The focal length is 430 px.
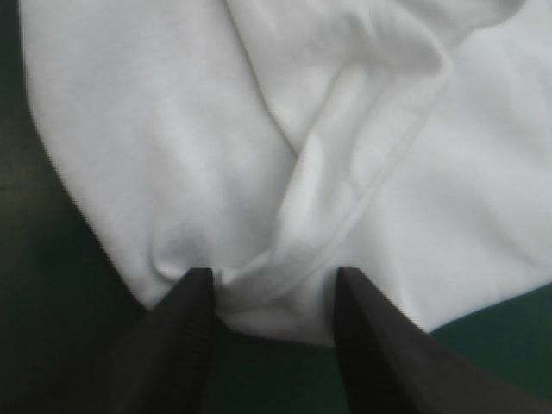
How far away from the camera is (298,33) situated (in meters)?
0.104

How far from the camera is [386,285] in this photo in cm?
12.5

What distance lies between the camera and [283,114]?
0.373 ft

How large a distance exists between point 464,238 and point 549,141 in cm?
3.8

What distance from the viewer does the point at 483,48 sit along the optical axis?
12.0 centimetres

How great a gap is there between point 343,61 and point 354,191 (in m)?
0.035

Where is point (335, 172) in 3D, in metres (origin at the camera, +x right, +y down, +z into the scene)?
(0.017, -0.004, 0.116)

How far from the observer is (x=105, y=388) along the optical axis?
6.4 centimetres

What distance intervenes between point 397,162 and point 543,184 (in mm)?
48

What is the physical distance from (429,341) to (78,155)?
0.091 metres

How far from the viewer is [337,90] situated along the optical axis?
0.114 meters

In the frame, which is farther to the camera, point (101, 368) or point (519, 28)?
point (519, 28)

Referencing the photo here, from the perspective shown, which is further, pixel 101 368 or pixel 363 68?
pixel 363 68

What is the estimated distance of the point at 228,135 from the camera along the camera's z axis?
0.115 metres

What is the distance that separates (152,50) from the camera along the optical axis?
0.356 ft

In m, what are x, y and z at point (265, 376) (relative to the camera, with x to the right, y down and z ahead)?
(-0.002, 0.059, 0.134)

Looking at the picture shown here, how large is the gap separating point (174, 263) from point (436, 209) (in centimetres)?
7.8

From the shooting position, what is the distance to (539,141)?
0.420ft

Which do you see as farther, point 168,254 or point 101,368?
point 168,254

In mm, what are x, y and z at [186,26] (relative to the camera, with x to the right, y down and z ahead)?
(-22, -40, 108)
